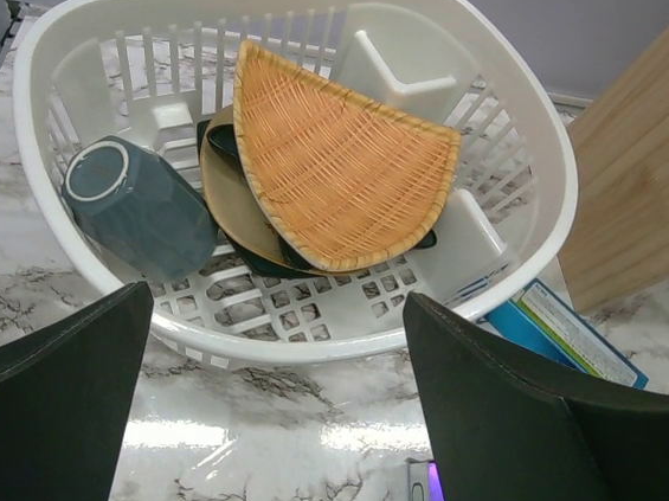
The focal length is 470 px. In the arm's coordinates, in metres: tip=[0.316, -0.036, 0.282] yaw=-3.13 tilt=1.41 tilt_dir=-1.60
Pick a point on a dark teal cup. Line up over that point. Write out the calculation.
Dark teal cup: pixel (128, 199)
Spot straight below the gripper: (224, 432)
Error right in the image ≈ -0.079 m
Error up in the image ≈ 0.119 m
Image right, in the arm's axes = (cos(yaw), sin(yaw)) = (cos(-3.13), sin(-3.13)) = (-1.000, -0.012)
Image up, in the arm's axes = (-sin(yaw), cos(yaw)) = (0.012, -1.000)
Move = error right × image right + error up × image up = -0.079 × (-1.000, -0.012) + 0.119 × (0.012, -1.000) = (0.080, -0.118) m
New position = tip + move = (0.316, -0.036) + (0.080, -0.118) = (0.396, -0.154) m
Distance to move = √(0.080² + (-0.118)²) = 0.143 m
Lined up to begin with (within 0.02 m)? 0.143 ≥ 0.02, so no
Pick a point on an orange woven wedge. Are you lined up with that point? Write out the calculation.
Orange woven wedge: pixel (349, 174)
Spot straight below the gripper: (224, 432)
Error right in the image ≈ 0.098 m
Error up in the image ≈ 0.216 m
Image right, in the arm's axes = (cos(yaw), sin(yaw)) = (cos(-3.13), sin(-3.13)) = (-1.000, -0.012)
Image up, in the arm's axes = (-sin(yaw), cos(yaw)) = (0.012, -1.000)
Move = error right × image right + error up × image up = 0.098 × (-1.000, -0.012) + 0.216 × (0.012, -1.000) = (-0.095, -0.217) m
New position = tip + move = (0.316, -0.036) + (-0.095, -0.217) = (0.221, -0.253) m
Distance to move = √((-0.095)² + (-0.217)²) = 0.237 m
Lined up (within 0.02 m)? 0.237 ≥ 0.02, so no
